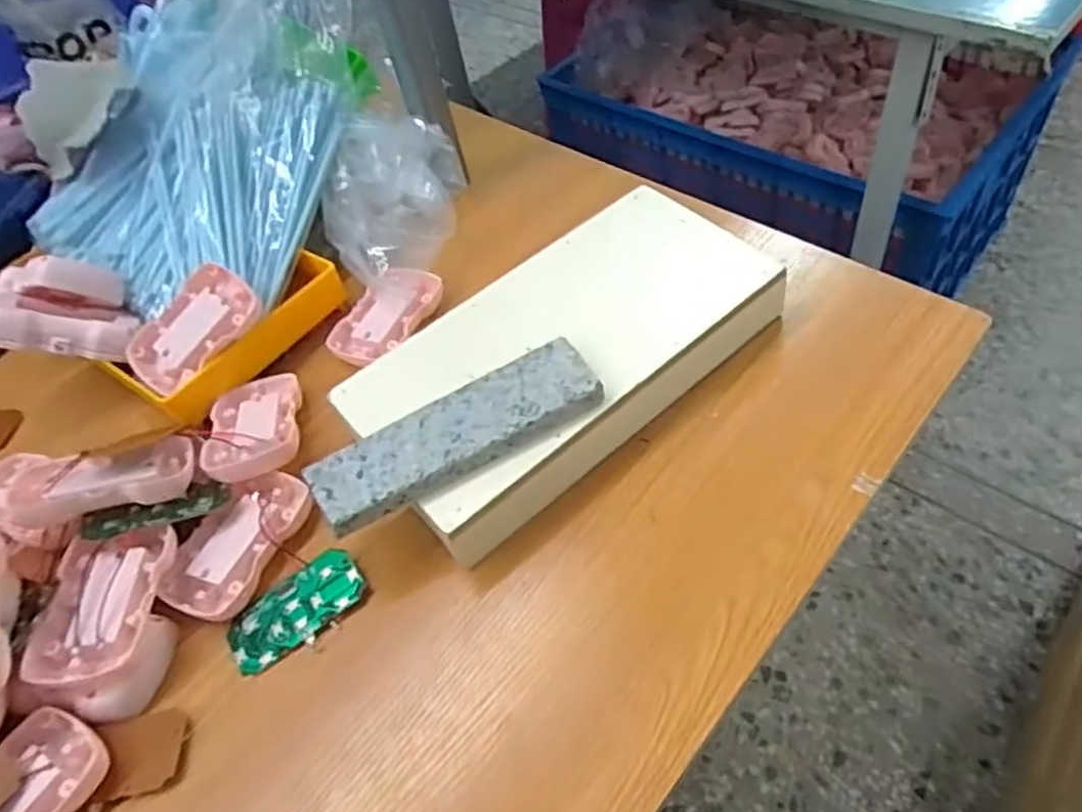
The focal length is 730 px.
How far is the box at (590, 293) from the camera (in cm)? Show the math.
Opposite edges: (419, 517), (754, 246)
Real span ≈ 27.7 cm
Span in the image = sqrt((754 - 419)^2 + (517 - 246)^2) = 431 px
Distance = focal length * real span / span in the image = 730 * 27.7 / 431 = 46.9 cm
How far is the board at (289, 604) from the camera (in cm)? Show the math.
Opposite edges: (231, 657), (360, 568)
Real span ≈ 8.5 cm
Span in the image = sqrt((360 - 231)^2 + (657 - 568)^2) = 157 px
Distance = focal length * real span / span in the image = 730 * 8.5 / 157 = 39.5 cm
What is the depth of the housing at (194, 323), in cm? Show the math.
Opposite edges: (134, 377), (243, 281)
Real span ≈ 9.9 cm
Span in the image = sqrt((243 - 134)^2 + (377 - 281)^2) = 145 px
Distance = focal length * real span / span in the image = 730 * 9.9 / 145 = 49.8 cm
